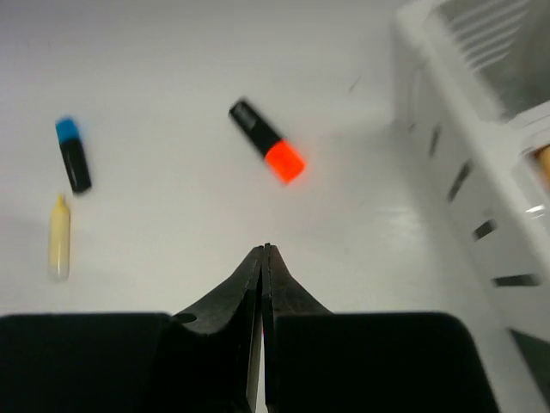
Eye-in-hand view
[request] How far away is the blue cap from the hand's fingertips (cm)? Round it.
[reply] Roughly 40 centimetres.
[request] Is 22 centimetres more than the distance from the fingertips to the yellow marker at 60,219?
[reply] No
